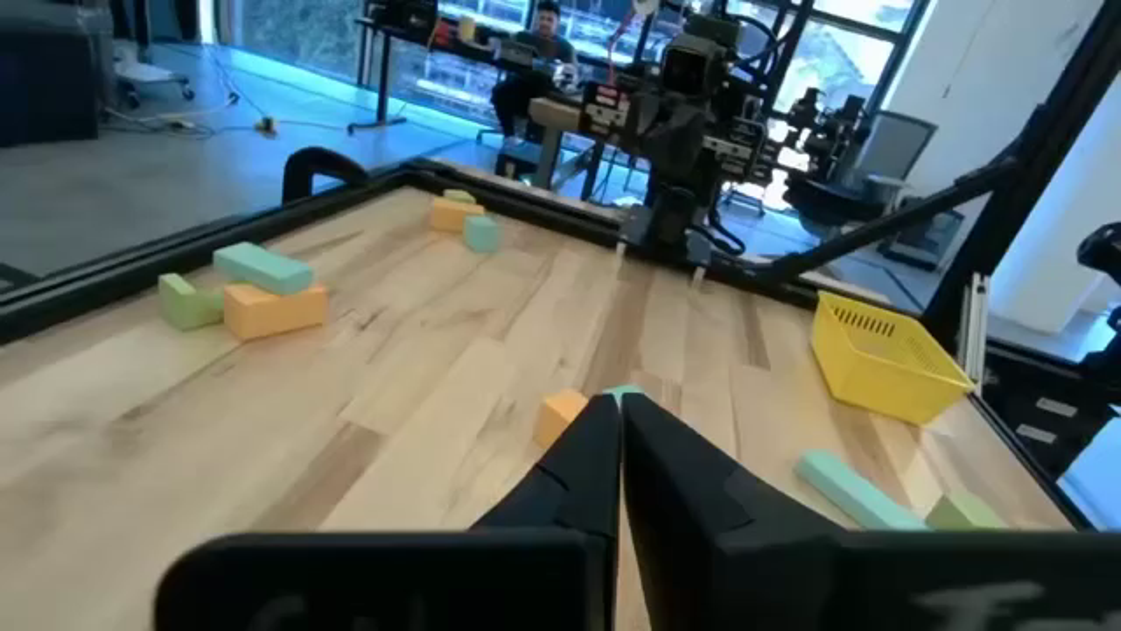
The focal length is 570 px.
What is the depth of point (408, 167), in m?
0.789
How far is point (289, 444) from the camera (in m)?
0.316
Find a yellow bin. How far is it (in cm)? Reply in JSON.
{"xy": [888, 368], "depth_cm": 49.5}
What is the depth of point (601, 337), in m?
0.526
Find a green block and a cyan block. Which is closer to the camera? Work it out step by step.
Green block: at (188, 305), depth ≈ 37.5 cm
Cyan block: at (480, 226), depth ≈ 61.4 cm
Compare the depths: 37.5 < 61.4
Closer: green block
